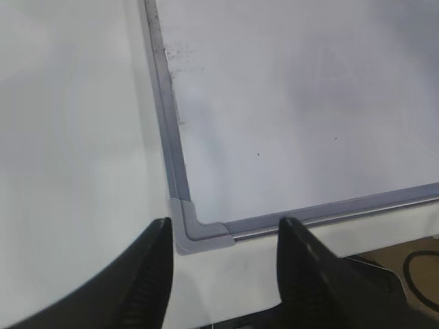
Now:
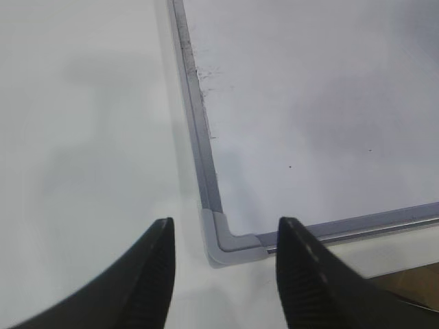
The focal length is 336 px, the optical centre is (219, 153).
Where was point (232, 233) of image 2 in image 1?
[199, 221]
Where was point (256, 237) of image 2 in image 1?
[224, 225]
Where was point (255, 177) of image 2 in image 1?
[224, 165]
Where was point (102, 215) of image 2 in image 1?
[65, 204]
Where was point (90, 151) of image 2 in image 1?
[49, 135]
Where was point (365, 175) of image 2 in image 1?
[331, 163]
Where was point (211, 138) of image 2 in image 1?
[180, 123]
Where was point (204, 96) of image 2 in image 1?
[172, 78]
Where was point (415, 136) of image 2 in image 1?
[380, 125]
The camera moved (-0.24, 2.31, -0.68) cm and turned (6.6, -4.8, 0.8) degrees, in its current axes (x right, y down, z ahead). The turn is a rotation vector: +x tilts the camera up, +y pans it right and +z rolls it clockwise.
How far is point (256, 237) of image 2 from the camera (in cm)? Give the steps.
In image 1: (224, 225)
Lens distortion: small
Without the rotation = (224, 225) rotated by (-6.6, 4.8, -0.8) degrees = (254, 267)
Parallax in y = 267 - 237 = 30 px
Pixels from centre = 267 - 153 = 114 px
Depth = (focal length * move down - pixels from centre * move ahead) / parallax = (336 * 2.31 - 114 * (-0.68)) / 30 = (776.16 - (-77.52)) / 30 = 853.68 / 30 = 28.5 cm
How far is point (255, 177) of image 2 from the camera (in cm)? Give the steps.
In image 1: (224, 165)
Lens distortion: small
Without the rotation = (224, 165) rotated by (-6.6, 4.8, -0.8) degrees = (253, 204)
Parallax in y = 204 - 177 = 27 px
Pixels from centre = 204 - 153 = 51 px
Depth = (focal length * move down - pixels from centre * move ahead) / parallax = (336 * 2.31 - 51 * (-0.68)) / 27 = (776.16 - (-34.68)) / 27 = 810.84 / 27 = 30.0 cm
